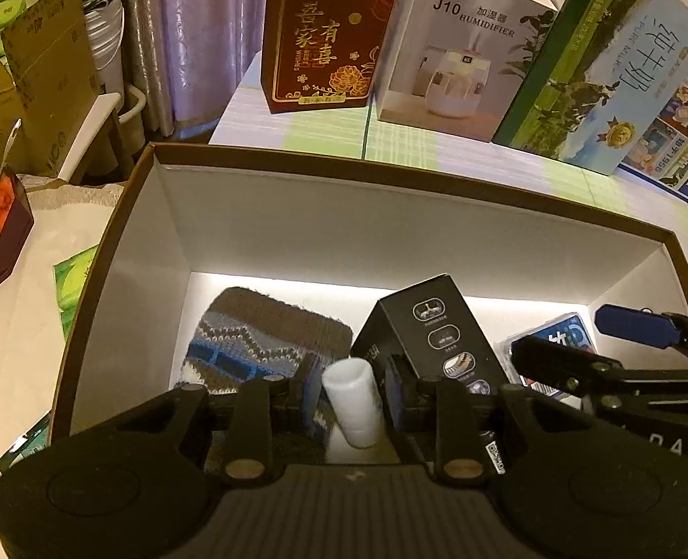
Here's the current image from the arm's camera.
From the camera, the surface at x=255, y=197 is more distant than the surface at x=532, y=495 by 13.1 cm.
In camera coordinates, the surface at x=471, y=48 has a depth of 28.1 cm.
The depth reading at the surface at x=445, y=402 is 8.7 cm.
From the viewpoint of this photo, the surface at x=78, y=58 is 66.3 cm away.
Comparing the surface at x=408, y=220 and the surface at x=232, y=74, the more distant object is the surface at x=232, y=74.
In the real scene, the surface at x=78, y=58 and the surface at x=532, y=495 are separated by 113.9 cm, point to point.
